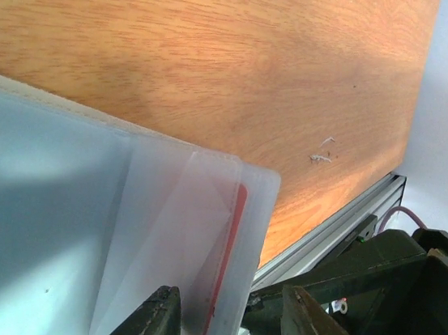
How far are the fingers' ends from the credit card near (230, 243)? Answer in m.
About 0.018 meters from the credit card near (230, 243).
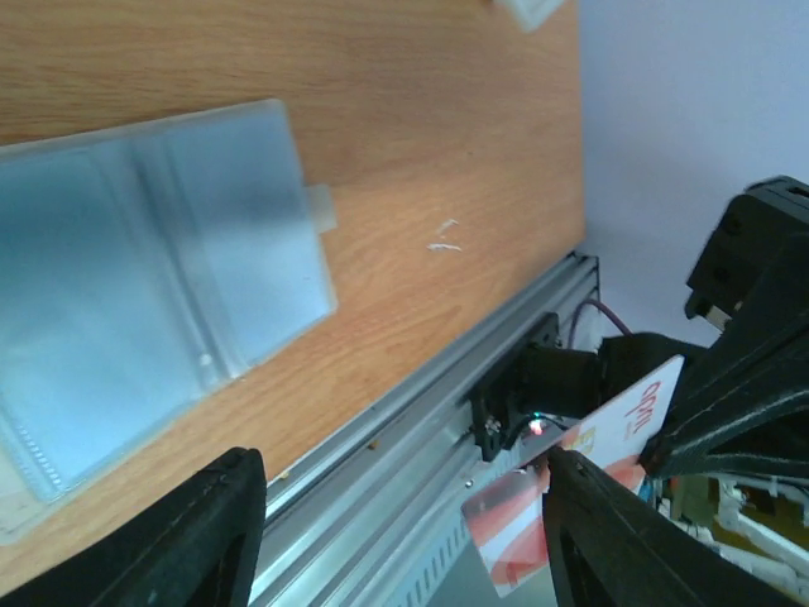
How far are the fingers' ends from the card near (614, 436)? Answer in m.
About 0.048 meters from the card near (614, 436).
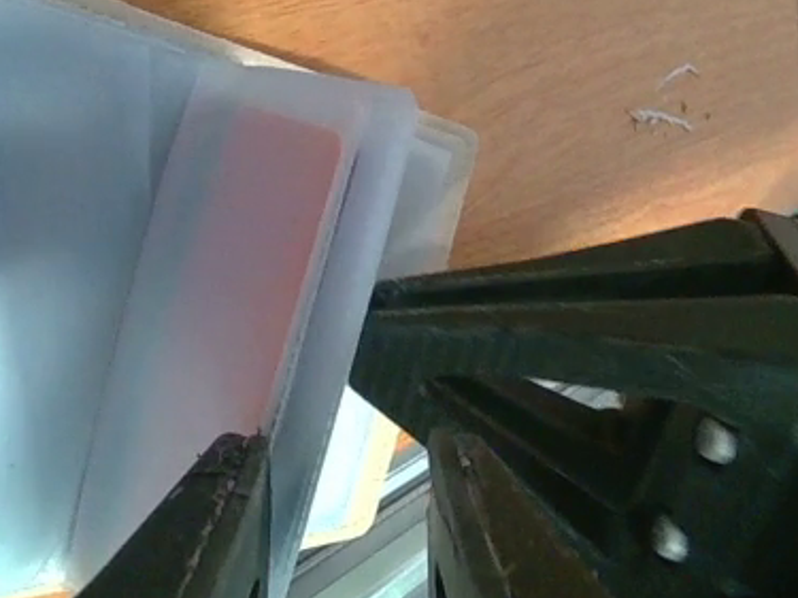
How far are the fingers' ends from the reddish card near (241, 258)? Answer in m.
About 0.042 meters from the reddish card near (241, 258).
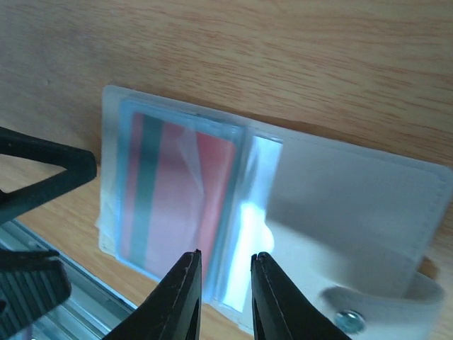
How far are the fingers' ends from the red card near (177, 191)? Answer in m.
About 0.052 meters from the red card near (177, 191).
